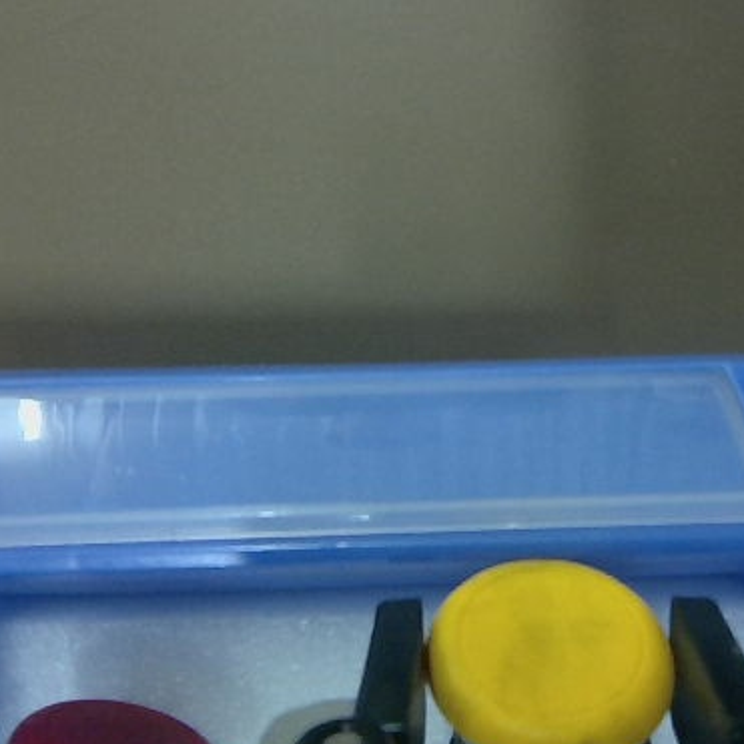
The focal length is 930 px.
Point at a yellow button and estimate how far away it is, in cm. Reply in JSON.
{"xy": [552, 668], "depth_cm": 13.8}
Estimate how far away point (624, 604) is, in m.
0.15
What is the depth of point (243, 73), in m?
0.22
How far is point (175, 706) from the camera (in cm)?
19.8
